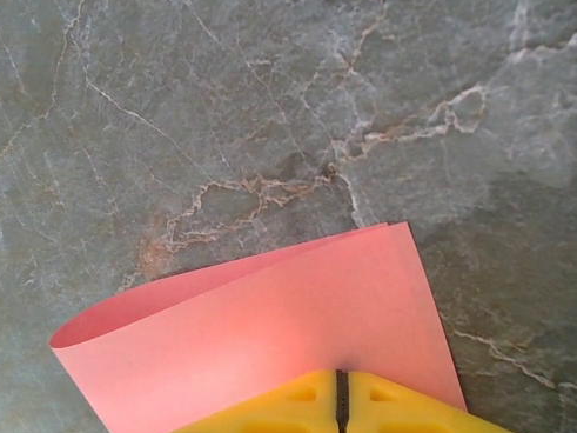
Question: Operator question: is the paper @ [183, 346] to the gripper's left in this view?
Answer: yes

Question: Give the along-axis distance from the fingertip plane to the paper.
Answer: Looks like 0.011 m.

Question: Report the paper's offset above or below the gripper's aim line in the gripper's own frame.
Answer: Target offset 0.002 m up.

